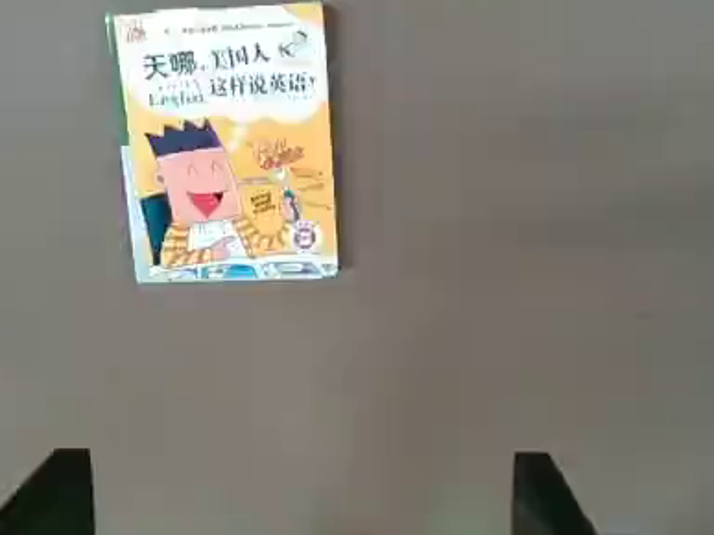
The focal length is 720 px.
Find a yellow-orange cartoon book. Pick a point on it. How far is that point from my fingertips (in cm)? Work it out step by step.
Where the fingertips would meet: pixel (306, 462), depth: about 15.6 cm
Yellow-orange cartoon book: pixel (227, 144), depth: about 61.8 cm
Forward = object depth - fingertip depth = 61.8 - 15.6 = 46.2 cm
Right of the fingertips: about -9.2 cm
Down from the fingertips: about -12.4 cm
Total distance = sqrt(forward^2 + right^2 + down^2) = sqrt(46.2^2 + (-9.2)^2 + (-12.4)^2) = 48.7 cm
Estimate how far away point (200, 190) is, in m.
0.630
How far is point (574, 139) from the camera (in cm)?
63.5
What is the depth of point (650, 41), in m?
0.613
